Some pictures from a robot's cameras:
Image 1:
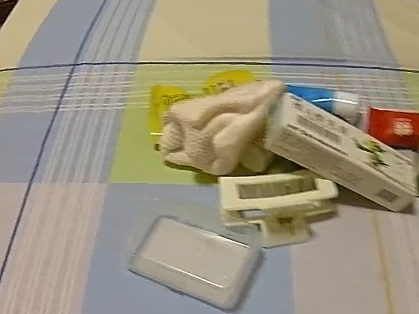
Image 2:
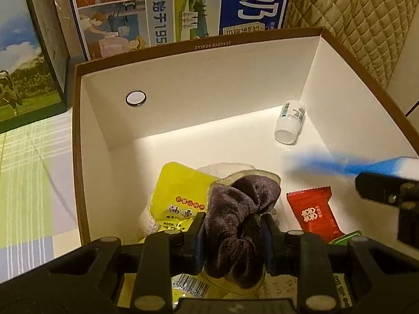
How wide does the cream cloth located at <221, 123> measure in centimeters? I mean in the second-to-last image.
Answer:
6.0 cm
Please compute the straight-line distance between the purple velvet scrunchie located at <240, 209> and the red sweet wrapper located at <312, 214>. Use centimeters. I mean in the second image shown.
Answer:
14.9 cm
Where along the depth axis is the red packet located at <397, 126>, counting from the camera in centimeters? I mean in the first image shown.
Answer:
39.1 cm
